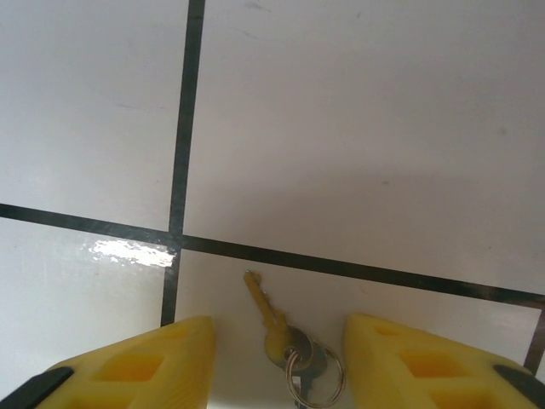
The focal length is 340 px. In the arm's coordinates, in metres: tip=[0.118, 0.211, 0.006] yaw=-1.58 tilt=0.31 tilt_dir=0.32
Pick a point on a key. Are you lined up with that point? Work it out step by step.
Key: at (259, 298)
Where the gripper would land: (279, 332)
Offset right in the image ≈ -0.006 m
Offset up in the image ≈ 0.010 m
Image right, in the arm's axes = (cos(yaw), sin(yaw)) = (cos(-1.58), sin(-1.58)) = (-0.009, -1.000)
Image up, in the arm's axes = (-sin(yaw), cos(yaw)) = (1.000, -0.009)
Move = offset right × image right + offset up × image up = -0.006 × (-0.009, -1.000) + 0.010 × (1.000, -0.009) = (0.010, 0.006) m
Target = tip + move = (0.118, 0.211) + (0.010, 0.006) = (0.128, 0.217) m
Distance to move = √(0.010² + 0.006²) = 0.012 m
Lined up (within 0.02 m)? 0.012 < 0.02, so yes
